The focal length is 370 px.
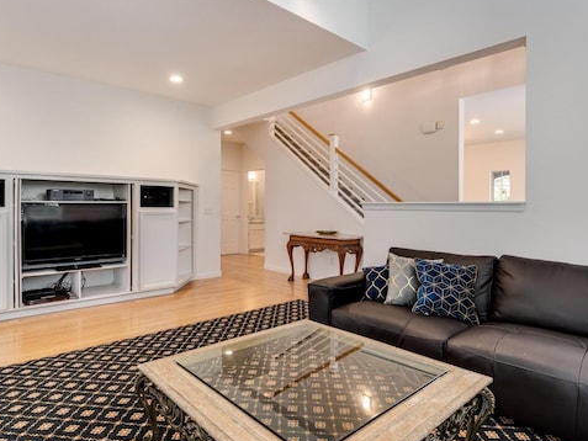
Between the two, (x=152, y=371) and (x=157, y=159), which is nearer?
(x=152, y=371)

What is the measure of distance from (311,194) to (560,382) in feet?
14.2

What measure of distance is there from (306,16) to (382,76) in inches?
38.0

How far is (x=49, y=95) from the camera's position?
430 cm

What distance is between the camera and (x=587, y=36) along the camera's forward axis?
2.55 metres

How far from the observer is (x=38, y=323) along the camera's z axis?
3609 mm

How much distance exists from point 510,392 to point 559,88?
82.3 inches

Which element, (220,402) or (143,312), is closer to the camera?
(220,402)

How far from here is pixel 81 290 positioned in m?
4.34

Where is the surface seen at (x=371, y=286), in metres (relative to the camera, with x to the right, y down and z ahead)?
(0.62, 0.53, 3.04)

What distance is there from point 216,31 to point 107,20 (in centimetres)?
92

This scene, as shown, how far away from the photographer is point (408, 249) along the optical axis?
133 inches

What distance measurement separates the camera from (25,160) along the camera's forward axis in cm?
418

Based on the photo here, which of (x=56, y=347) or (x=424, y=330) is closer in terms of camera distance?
(x=424, y=330)

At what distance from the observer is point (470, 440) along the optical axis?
164cm

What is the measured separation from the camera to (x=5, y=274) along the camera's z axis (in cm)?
361

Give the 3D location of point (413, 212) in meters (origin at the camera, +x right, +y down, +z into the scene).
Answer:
(1.11, -0.08, 3.50)

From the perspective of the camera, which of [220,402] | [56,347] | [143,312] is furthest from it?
[143,312]

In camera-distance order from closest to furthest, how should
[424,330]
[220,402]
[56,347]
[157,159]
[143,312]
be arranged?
[220,402], [424,330], [56,347], [143,312], [157,159]

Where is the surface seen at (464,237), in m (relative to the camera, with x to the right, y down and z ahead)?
(1.40, 0.13, 3.14)

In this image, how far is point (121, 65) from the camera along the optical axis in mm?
4065

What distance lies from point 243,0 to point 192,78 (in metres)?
1.91

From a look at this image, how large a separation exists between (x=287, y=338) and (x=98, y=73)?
3.98 metres
